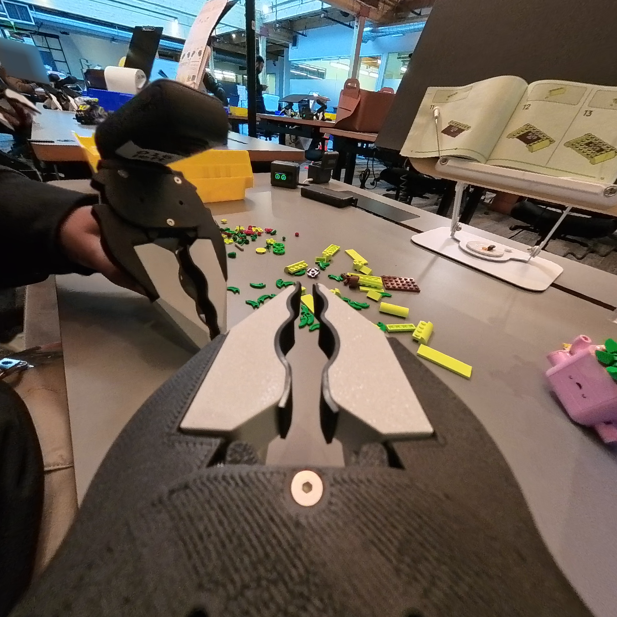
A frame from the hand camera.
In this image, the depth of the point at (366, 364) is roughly 83 mm.
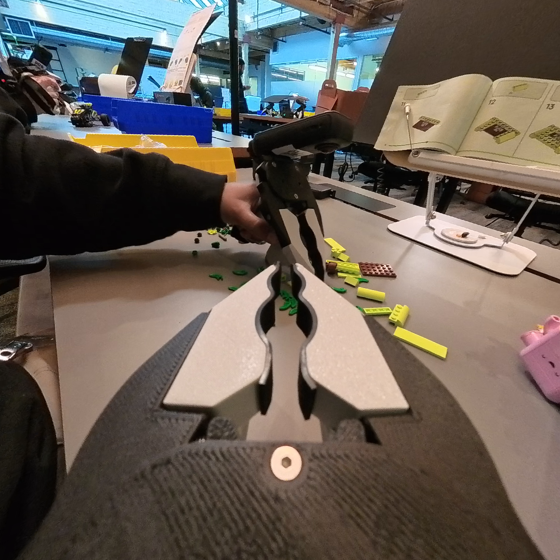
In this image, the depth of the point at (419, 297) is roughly 316 mm.
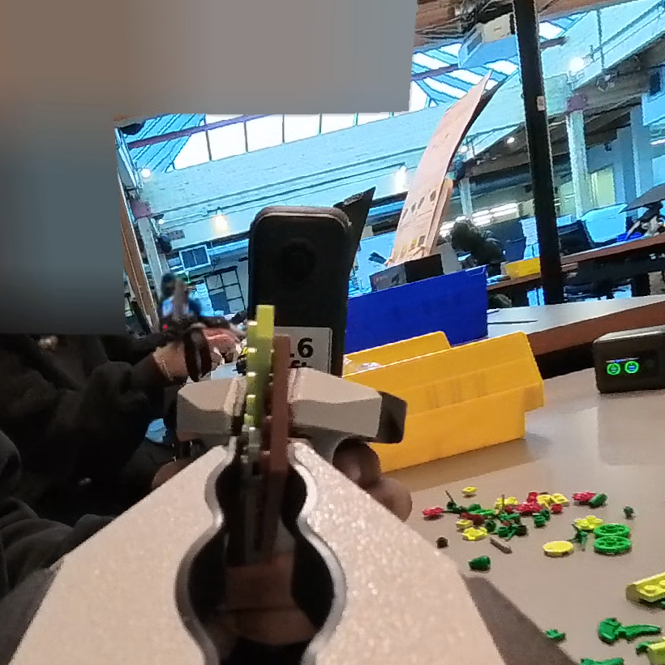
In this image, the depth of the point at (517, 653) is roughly 77 mm.
